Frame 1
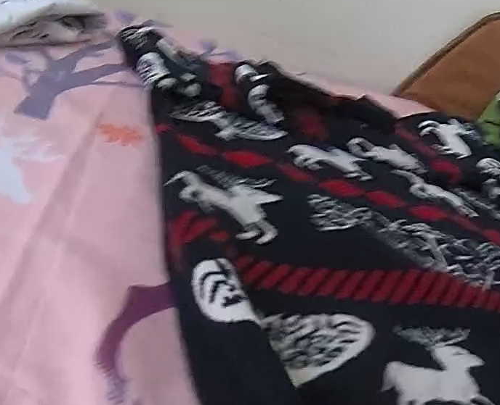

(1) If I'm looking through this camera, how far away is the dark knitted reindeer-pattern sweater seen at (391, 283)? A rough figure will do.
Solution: Approximately 265 mm.
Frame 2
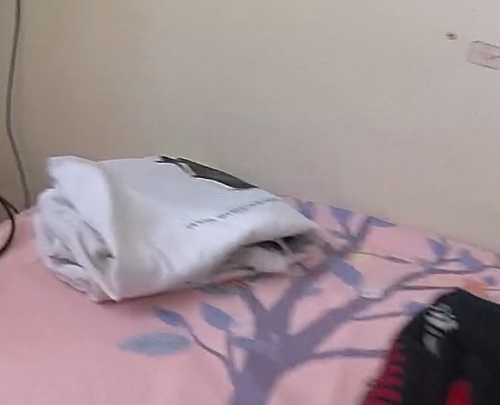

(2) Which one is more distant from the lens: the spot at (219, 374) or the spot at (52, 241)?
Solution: That's the spot at (52, 241).
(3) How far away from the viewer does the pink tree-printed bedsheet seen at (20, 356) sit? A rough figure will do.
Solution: About 291 mm from the camera.
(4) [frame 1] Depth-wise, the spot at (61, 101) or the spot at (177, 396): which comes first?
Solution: That would be the spot at (177, 396).
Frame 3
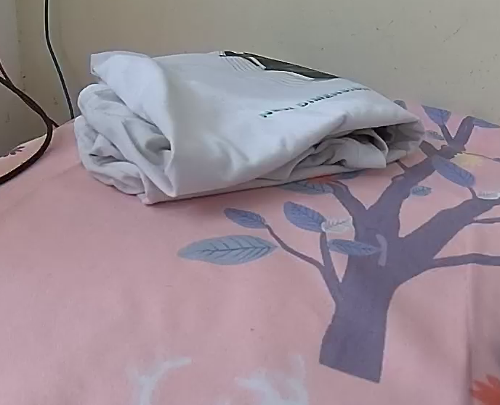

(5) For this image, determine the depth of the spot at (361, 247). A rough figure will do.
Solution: That's 251 mm.
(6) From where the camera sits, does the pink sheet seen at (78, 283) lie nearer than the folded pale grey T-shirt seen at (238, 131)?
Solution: yes
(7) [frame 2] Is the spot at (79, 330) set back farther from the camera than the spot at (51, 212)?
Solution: no
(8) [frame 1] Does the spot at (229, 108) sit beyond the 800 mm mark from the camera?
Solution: no
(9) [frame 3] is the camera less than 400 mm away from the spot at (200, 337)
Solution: yes
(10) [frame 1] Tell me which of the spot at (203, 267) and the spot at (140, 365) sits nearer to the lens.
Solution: The spot at (140, 365) is closer to the camera.
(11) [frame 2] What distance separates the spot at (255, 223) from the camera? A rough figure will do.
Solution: The depth is 416 mm.
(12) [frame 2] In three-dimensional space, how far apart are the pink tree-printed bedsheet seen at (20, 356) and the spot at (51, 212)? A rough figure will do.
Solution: That's roughly 153 mm.
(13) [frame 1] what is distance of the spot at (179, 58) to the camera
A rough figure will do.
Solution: The spot at (179, 58) sits about 435 mm away.
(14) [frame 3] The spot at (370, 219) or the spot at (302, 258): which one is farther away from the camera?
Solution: Looks like the spot at (370, 219).
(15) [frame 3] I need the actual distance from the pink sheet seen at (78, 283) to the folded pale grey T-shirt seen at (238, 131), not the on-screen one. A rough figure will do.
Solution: About 140 mm apart.
